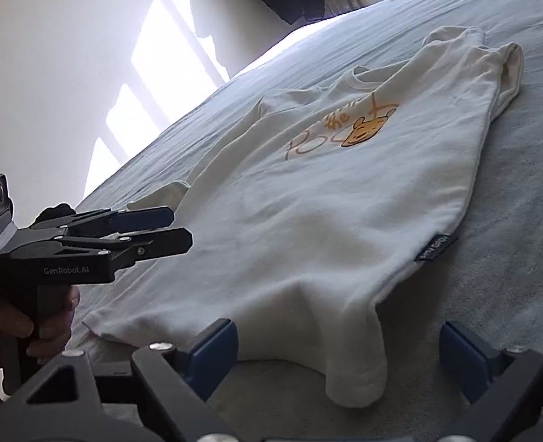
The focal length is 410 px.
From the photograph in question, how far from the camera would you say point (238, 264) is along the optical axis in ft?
0.94

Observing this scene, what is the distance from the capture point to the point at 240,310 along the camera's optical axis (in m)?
0.20

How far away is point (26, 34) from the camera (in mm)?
1633

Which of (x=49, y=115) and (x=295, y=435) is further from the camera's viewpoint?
(x=49, y=115)

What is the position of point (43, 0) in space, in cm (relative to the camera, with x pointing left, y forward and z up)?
(125.4, 167.1, 113.8)

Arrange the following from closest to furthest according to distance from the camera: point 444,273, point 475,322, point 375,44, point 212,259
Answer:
point 475,322 < point 444,273 < point 212,259 < point 375,44

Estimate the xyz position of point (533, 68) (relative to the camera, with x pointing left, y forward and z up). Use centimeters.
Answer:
(-22.7, 28.9, 13.9)

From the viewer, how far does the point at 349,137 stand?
38.6 cm

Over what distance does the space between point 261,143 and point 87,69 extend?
1793 mm

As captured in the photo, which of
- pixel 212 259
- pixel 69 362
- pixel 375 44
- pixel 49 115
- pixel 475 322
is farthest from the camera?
pixel 49 115

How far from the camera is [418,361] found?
0.15m

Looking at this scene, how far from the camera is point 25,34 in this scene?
1628 mm

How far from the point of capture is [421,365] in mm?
145

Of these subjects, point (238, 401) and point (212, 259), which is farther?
point (212, 259)

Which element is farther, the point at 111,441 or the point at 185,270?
the point at 185,270

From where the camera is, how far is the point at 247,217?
1.145ft

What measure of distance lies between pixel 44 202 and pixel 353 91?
1705 millimetres

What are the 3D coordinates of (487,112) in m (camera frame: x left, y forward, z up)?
(-0.144, 0.240, 0.075)

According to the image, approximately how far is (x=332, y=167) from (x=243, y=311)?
168 mm

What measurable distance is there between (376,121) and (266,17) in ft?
8.48

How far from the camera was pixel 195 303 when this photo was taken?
264mm

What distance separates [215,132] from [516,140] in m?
0.69

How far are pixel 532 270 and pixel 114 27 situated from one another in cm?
232.7
